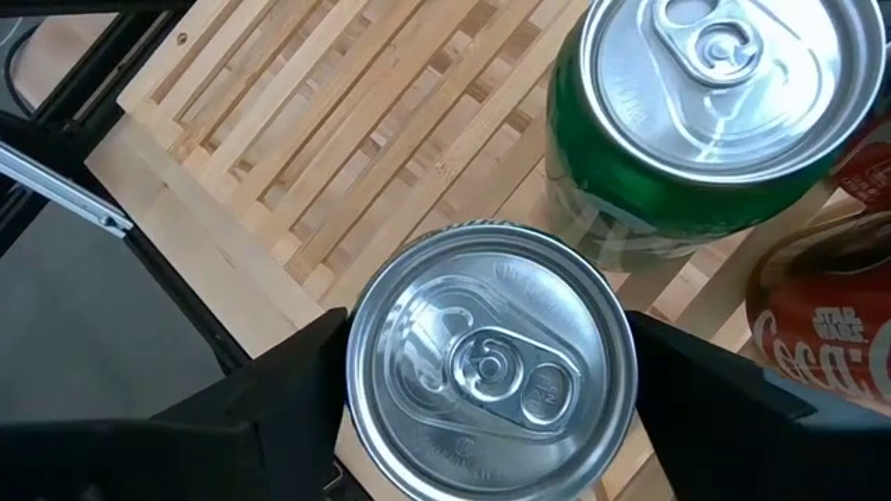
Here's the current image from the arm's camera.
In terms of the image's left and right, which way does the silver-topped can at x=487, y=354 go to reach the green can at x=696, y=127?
Right

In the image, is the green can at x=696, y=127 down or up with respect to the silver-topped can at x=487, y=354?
Up

